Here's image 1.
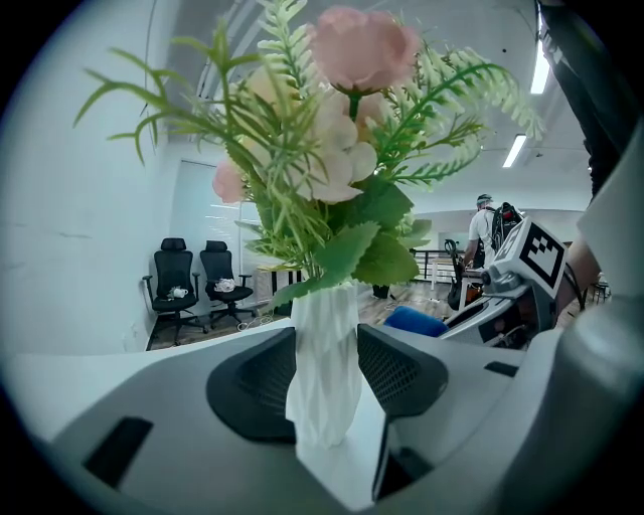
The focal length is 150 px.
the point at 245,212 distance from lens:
2.40 metres
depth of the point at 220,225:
2.10 metres
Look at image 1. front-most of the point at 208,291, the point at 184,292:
the point at 184,292
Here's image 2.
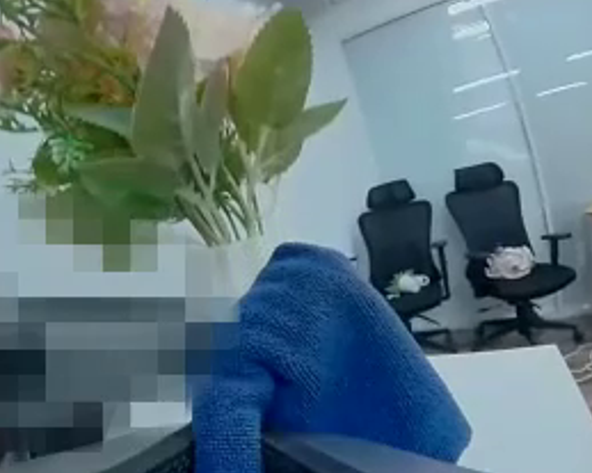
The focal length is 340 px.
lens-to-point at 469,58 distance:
2.22 metres
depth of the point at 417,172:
2.47 metres
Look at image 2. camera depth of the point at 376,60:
2.47 metres
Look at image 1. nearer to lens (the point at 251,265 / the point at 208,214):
the point at 208,214
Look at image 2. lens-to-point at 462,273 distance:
2.38 metres
